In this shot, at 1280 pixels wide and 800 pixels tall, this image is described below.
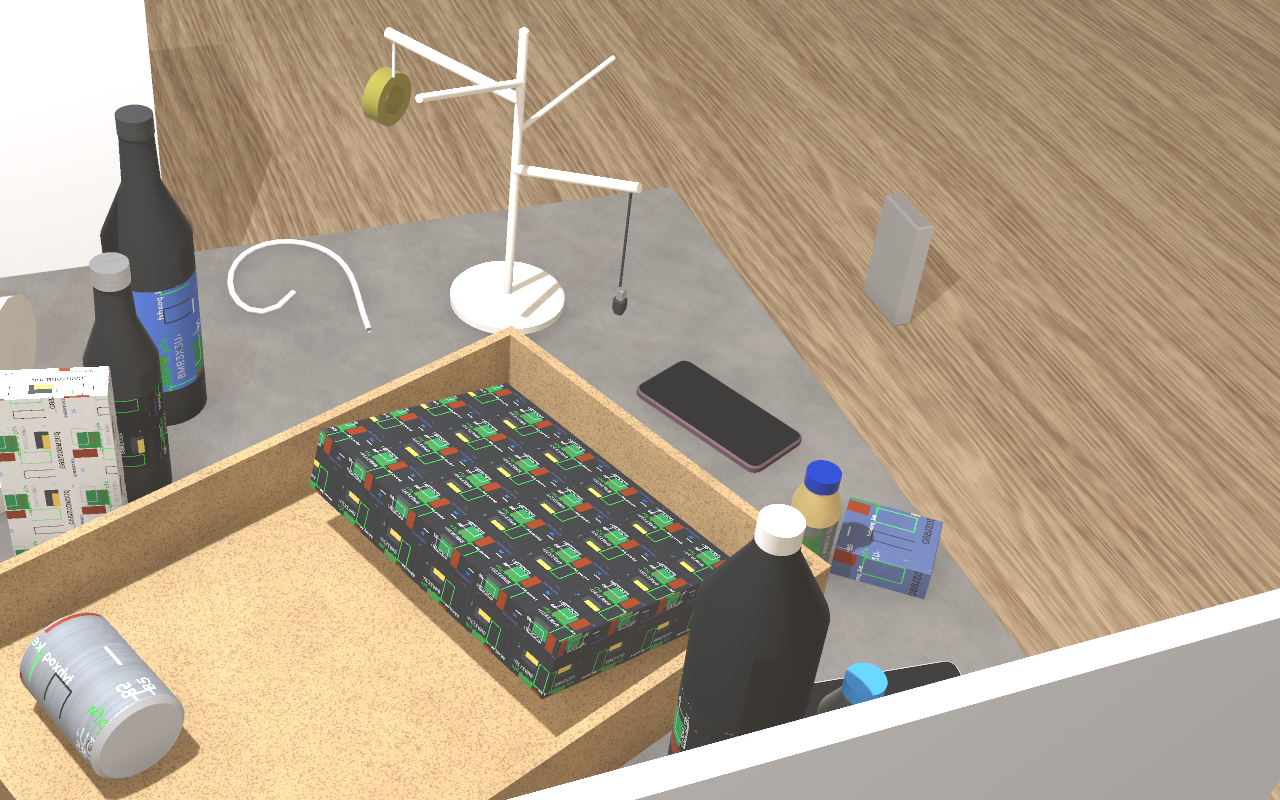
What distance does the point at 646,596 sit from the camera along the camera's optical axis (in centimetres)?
125.4

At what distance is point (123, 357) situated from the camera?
1298 mm

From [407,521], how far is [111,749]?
27.8 cm

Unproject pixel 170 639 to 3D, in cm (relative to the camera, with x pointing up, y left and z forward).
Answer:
(-18.9, 37.0, 127.4)

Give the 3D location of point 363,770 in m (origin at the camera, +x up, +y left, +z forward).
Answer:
(-0.274, 0.205, 1.197)

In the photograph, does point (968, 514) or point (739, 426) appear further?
point (968, 514)

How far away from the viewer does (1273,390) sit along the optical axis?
3.11 m

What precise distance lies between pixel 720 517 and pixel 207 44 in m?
2.74

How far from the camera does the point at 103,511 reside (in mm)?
1312

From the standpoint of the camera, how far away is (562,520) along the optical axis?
131.2 centimetres

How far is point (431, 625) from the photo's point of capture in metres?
1.31

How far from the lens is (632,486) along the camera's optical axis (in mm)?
1385

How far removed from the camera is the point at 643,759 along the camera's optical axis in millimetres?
1235

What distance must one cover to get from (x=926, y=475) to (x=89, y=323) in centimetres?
162.4

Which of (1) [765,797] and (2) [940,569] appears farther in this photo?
(2) [940,569]

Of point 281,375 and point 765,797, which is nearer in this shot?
point 765,797

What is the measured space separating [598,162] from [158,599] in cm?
231.7
